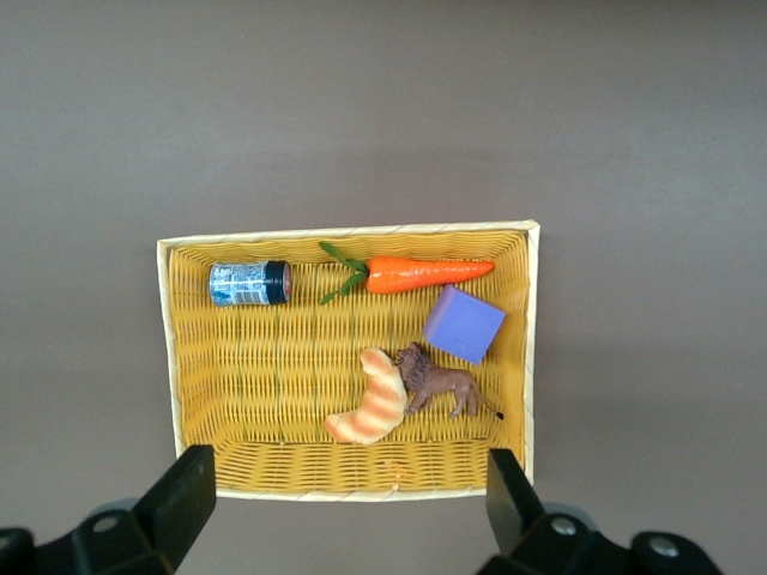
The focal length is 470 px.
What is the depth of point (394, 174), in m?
0.521
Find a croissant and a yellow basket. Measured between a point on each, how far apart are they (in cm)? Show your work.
Croissant: pixel (372, 422), depth ~ 51.8 cm
Yellow basket: pixel (259, 371), depth ~ 54.6 cm
Gap in the image plane ~ 14.3 cm
Depth gap = 54.6 - 51.8 = 2.8 cm
Total distance = sqrt(gap in the image plane**2 + depth gap**2) = sqrt(14.3**2 + 2.8**2) = 14.6 cm
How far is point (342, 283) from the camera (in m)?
0.532
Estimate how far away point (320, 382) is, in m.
0.547
